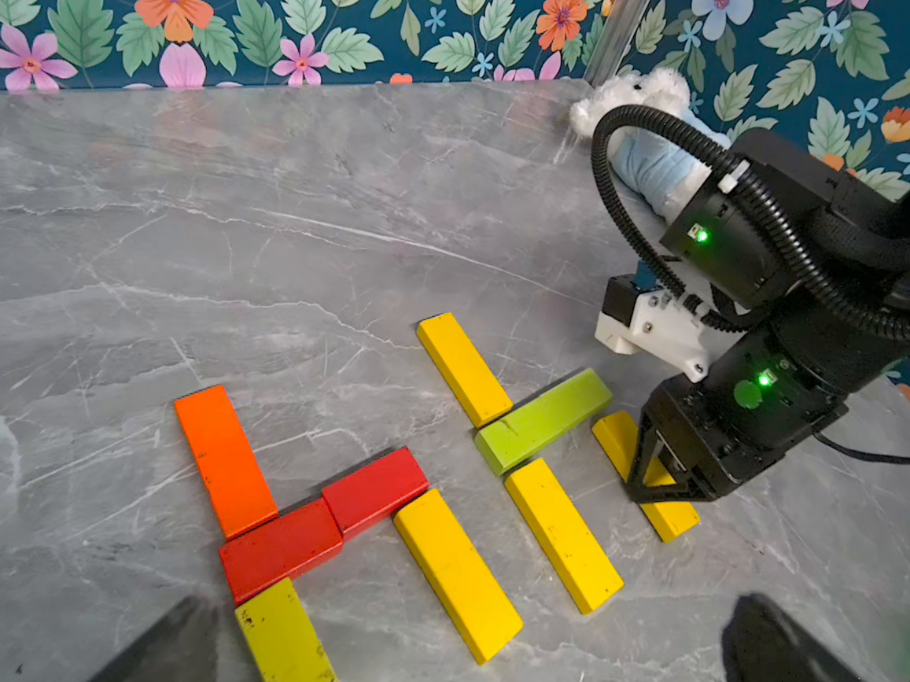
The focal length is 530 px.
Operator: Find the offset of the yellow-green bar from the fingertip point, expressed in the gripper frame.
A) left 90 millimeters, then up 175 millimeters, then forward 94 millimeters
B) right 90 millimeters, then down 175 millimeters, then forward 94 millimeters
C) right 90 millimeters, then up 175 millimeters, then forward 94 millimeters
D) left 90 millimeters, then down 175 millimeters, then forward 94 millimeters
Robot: D
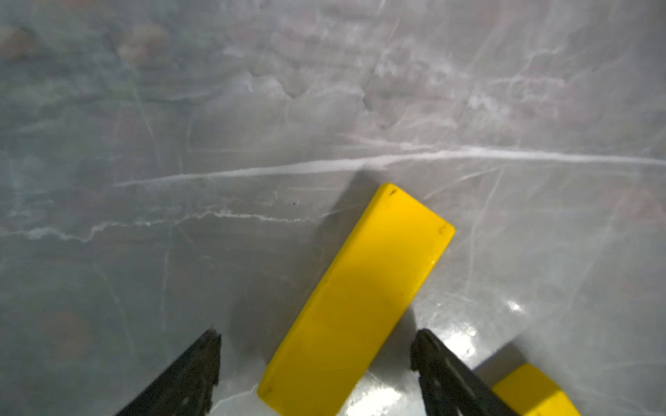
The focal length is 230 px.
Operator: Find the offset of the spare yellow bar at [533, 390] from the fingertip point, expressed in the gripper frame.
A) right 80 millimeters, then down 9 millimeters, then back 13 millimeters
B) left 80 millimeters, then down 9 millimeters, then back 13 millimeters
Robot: A
